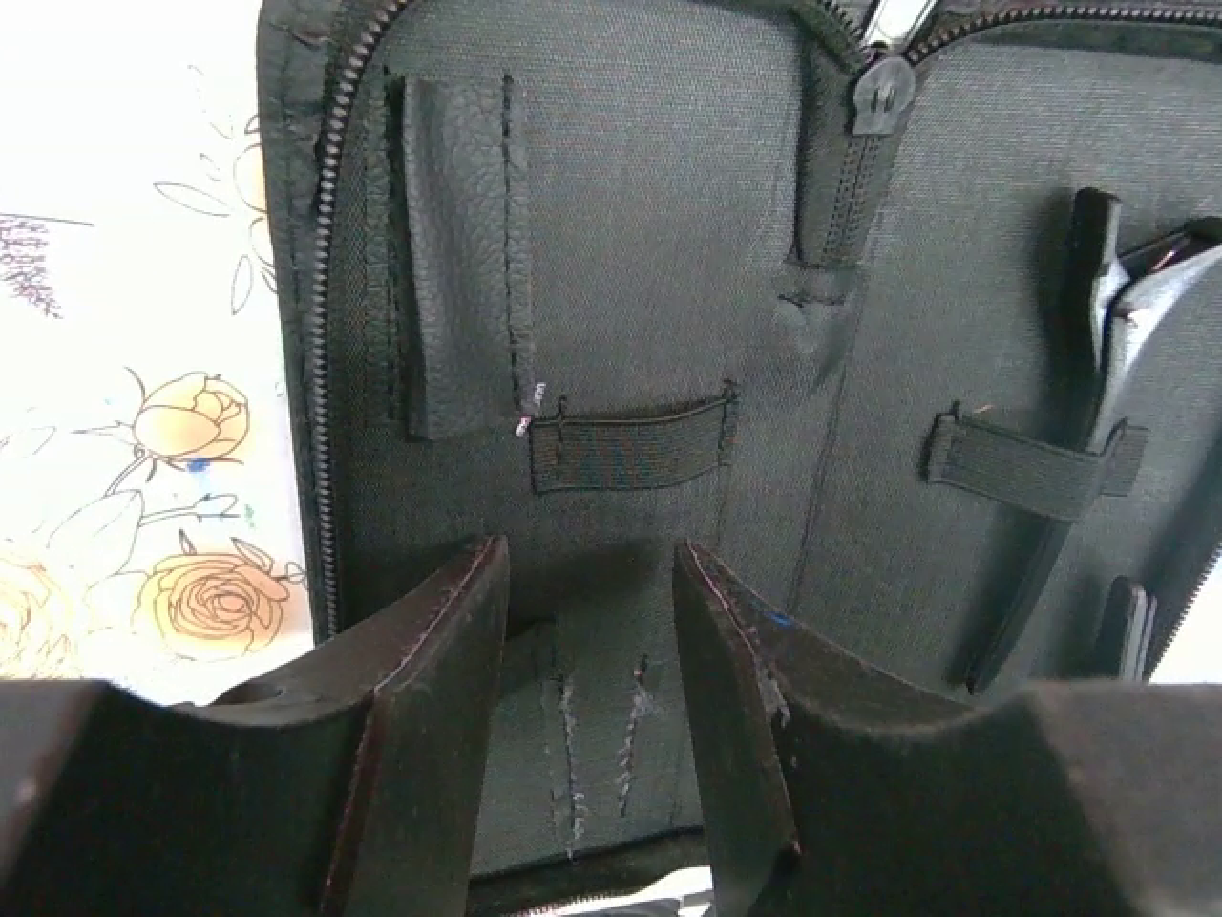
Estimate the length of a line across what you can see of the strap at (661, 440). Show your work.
Real size ~ 4.3 cm
Endpoints: (532, 449), (734, 435)
Size in pixels = sqrt((734 - 532)**2 + (449 - 435)**2) = 202 px
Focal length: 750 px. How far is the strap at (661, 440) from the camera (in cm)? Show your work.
Distance = focal length * real size / size in pixels = 750 * 4.3 / 202 = 16.0 cm
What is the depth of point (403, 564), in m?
0.149
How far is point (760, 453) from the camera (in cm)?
16.3
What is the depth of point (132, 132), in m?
0.109
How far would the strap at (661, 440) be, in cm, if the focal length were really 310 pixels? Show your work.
Distance = focal length * real size / size in pixels = 310 * 4.3 / 202 = 6.6 cm
